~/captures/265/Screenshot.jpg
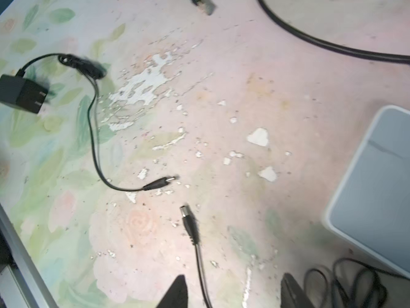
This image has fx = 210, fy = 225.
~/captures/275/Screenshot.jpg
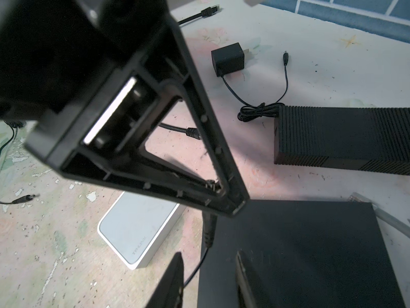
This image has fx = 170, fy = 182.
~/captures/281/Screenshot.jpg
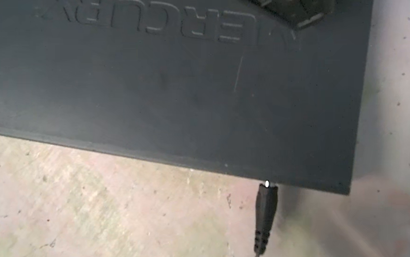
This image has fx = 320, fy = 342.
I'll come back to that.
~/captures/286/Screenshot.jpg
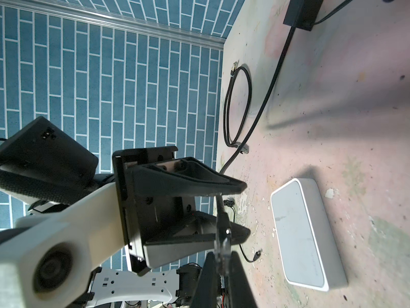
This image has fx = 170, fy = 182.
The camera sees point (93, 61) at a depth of 70.5 cm.
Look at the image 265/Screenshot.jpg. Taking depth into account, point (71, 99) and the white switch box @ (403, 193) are 36.7 cm apart.
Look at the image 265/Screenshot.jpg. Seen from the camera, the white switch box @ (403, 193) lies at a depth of 13.1 cm.
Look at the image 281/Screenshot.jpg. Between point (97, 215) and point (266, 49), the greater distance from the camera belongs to point (97, 215).
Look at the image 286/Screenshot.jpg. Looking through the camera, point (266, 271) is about 28.1 cm away.
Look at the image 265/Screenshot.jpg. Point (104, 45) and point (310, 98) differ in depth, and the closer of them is point (310, 98).
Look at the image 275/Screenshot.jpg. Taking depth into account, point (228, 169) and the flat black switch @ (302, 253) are 13.3 cm apart.
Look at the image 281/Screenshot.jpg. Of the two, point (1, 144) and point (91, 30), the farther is point (1, 144).
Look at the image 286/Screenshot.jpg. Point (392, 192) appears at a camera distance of 11.6 cm.
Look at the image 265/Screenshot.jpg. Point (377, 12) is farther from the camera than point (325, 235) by 4.0 cm.
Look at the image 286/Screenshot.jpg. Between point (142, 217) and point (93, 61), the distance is 78.5 cm.
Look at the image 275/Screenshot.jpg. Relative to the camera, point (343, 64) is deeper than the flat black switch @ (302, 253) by 12.3 cm.
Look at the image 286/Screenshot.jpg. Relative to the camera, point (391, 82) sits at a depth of 12.2 cm.
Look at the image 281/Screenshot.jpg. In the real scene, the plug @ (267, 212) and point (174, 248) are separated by 4.7 cm, point to point.
